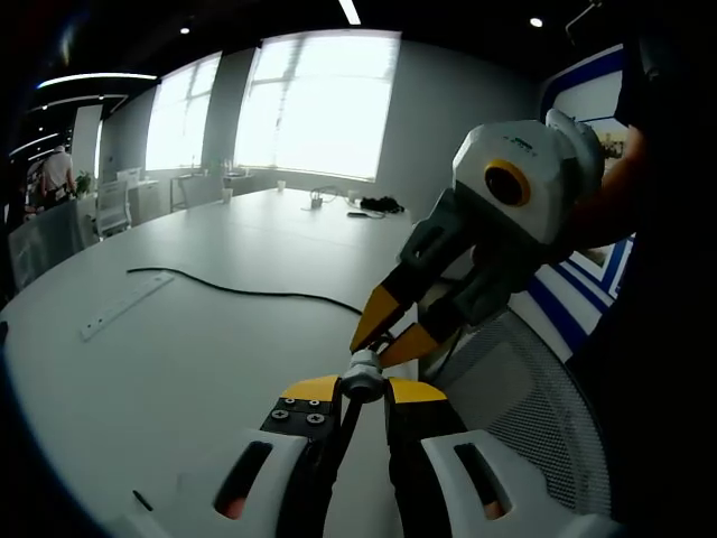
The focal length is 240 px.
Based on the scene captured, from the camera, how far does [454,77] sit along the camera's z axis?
1.676 meters

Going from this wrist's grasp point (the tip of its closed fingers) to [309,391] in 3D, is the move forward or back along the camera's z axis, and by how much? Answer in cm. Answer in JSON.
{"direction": "back", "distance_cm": 2.5}

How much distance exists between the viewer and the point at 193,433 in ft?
0.581

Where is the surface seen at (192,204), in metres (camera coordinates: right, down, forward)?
(-1.018, -0.404, 1.111)

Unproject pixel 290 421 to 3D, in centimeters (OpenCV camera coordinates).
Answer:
(-2.5, 5.2, 6.8)

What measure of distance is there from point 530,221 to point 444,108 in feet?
8.130

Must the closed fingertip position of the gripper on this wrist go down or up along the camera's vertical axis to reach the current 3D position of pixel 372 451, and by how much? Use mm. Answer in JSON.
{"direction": "down", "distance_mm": 152}

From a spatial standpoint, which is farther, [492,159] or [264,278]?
[264,278]

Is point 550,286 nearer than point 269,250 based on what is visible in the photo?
No

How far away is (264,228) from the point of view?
0.878 metres

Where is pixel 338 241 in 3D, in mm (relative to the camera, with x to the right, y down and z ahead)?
(-87, -113, 868)

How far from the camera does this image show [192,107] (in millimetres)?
2331

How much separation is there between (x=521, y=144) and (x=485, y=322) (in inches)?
4.06

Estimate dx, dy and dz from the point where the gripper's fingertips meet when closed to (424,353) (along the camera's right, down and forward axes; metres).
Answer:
(0.033, -0.010, 0.018)

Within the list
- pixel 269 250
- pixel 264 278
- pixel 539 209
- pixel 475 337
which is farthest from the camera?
pixel 269 250

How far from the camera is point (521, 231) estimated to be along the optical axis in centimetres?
11.5

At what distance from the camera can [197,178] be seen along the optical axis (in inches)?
46.03

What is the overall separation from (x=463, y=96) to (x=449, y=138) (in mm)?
513

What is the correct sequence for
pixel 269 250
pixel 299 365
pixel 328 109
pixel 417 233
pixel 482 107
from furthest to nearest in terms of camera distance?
pixel 328 109, pixel 482 107, pixel 269 250, pixel 299 365, pixel 417 233

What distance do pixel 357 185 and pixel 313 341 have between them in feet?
7.426

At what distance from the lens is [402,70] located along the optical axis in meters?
1.768

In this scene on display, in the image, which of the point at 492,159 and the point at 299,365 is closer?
the point at 492,159

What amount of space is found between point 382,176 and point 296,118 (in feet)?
4.158

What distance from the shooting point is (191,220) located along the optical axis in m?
0.851

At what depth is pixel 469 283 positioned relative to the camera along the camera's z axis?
13.8 cm

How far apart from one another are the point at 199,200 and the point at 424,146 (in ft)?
6.611

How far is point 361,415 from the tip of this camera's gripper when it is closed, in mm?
198
